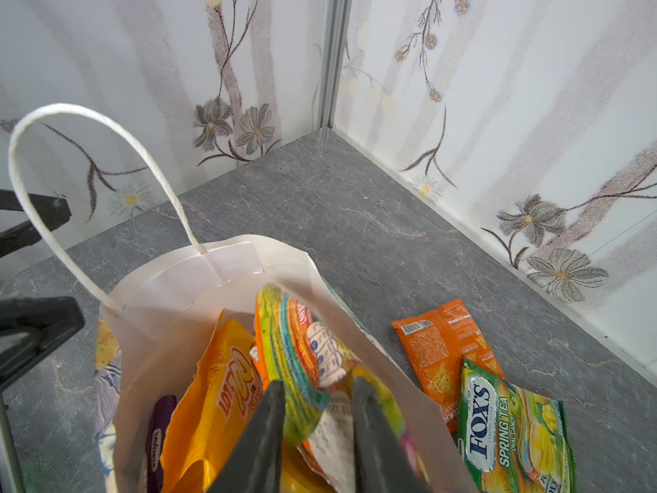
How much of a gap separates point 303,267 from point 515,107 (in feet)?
1.517

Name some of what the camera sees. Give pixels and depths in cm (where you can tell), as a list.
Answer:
- orange foil packet [441, 350]: 41.4 cm
- narrow purple packet [159, 435]
- crinkly rainbow-striped foil packet [286, 342]: 11.8 cm

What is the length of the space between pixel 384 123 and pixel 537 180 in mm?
313

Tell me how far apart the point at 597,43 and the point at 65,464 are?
2.597 ft

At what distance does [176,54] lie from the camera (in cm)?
41.5

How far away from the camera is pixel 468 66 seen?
465mm

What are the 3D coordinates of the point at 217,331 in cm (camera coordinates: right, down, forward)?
(-9.3, 6.6, 23.1)

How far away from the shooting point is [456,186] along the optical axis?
585 mm

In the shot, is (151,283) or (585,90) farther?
(585,90)

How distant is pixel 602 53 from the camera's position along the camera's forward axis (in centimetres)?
35.8

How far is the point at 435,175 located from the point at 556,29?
27.4cm

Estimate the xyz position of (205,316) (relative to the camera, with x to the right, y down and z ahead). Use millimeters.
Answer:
(-106, 56, 237)

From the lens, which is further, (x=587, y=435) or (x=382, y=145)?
(x=382, y=145)

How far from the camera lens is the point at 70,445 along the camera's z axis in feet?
1.042

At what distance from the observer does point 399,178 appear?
66.7 centimetres

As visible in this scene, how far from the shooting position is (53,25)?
12.05 inches

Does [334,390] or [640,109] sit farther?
[640,109]

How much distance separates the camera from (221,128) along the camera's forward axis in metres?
0.553
